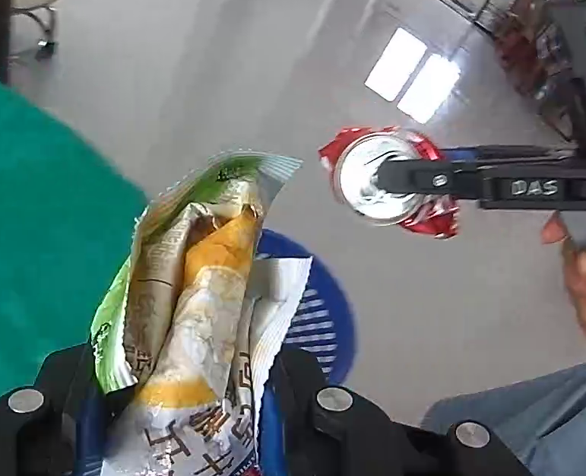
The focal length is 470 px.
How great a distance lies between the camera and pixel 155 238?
0.108m

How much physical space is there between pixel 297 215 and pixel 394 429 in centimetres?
102.9

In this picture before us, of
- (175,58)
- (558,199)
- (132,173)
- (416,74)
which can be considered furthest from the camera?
(416,74)

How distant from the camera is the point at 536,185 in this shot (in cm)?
21.7

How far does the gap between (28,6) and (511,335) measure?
150.3cm

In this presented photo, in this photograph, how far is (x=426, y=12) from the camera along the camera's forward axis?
12.207 ft

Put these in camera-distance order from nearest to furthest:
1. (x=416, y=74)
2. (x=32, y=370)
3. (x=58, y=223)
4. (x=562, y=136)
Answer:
(x=32, y=370)
(x=58, y=223)
(x=416, y=74)
(x=562, y=136)

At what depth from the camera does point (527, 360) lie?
1.233 m

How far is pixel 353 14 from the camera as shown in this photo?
8.057ft

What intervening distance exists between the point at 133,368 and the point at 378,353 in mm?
925

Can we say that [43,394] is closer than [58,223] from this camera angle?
Yes

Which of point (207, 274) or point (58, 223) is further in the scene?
point (58, 223)

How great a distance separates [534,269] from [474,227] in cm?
33.9

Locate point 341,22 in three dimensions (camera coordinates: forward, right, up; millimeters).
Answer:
(2254, 298, 1106)

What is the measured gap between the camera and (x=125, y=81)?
1094 mm

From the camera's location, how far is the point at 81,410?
7.3cm

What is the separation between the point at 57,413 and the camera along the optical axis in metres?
0.072

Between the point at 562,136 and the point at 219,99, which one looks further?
the point at 562,136

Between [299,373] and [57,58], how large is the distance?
47.34 inches

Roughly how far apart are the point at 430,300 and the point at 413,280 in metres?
0.070

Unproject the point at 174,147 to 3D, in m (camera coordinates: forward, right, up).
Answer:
(1.030, -0.269, 0.207)

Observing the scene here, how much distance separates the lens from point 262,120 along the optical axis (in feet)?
4.216

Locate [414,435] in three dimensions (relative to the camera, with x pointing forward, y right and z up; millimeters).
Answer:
(81, 25, -37)
